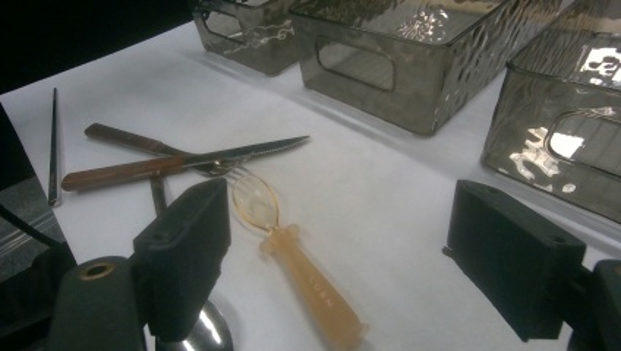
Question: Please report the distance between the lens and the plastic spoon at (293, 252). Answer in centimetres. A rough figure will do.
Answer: Close to 19 centimetres.

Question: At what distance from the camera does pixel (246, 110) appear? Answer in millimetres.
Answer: Roughly 320 millimetres.

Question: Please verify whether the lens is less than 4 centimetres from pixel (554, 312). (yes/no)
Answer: No.

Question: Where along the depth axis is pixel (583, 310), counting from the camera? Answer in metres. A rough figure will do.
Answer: Maybe 0.06 metres.

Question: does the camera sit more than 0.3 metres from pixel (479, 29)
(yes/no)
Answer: No.

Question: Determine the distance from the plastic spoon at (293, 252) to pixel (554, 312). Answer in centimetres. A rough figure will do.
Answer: Around 14 centimetres.

